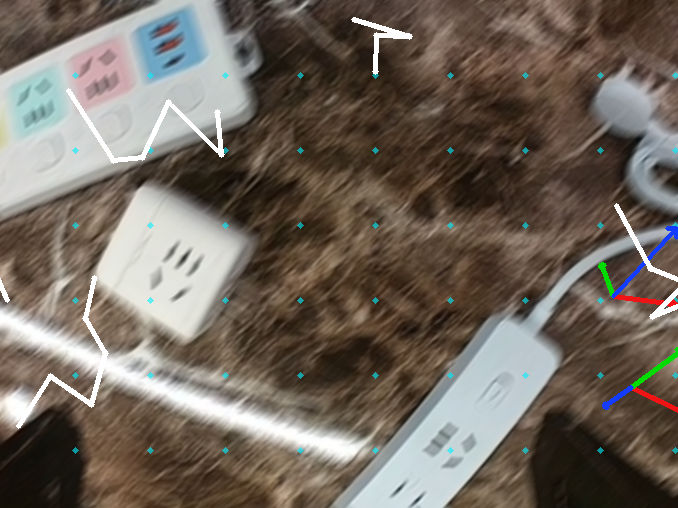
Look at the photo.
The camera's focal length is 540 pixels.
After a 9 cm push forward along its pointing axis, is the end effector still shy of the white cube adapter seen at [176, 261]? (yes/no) yes
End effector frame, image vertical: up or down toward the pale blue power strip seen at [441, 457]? down
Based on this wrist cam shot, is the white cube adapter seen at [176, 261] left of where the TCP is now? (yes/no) yes
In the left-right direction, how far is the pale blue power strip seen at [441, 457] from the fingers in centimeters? 7 right
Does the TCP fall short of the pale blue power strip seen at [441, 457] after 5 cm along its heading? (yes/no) yes
